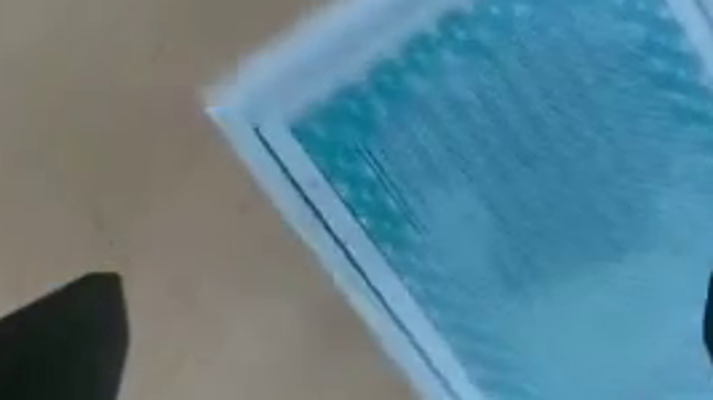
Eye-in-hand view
The white-and-teal card pack at (554, 180) is less than 60mm from camera, true? (Y/N)

N

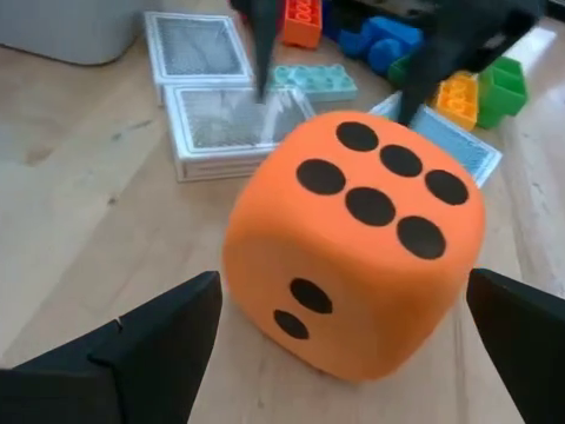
The die at (357, 240) is less than 43mm from camera, true? (Y/N)

N

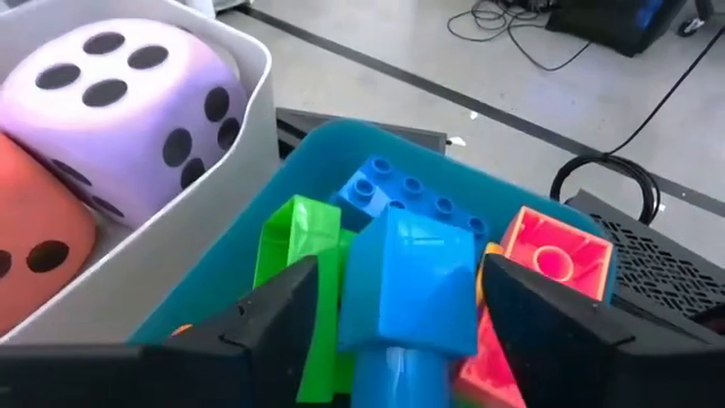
The blue bin at (339, 143) is less than 300mm from camera, true? (Y/N)

Y

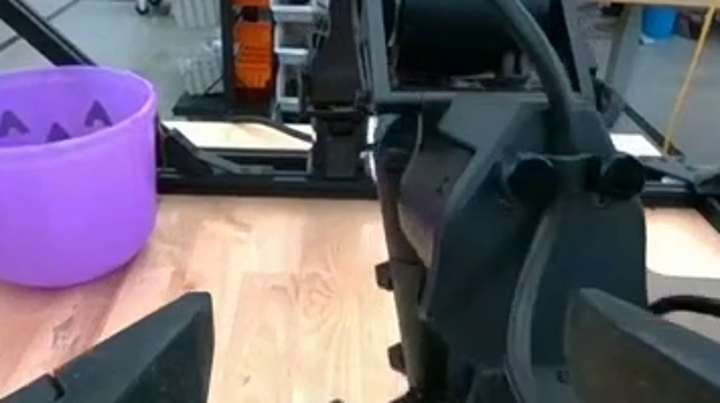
The surface at (126, 341) is less than 100mm from camera, true? (Y/N)

Y

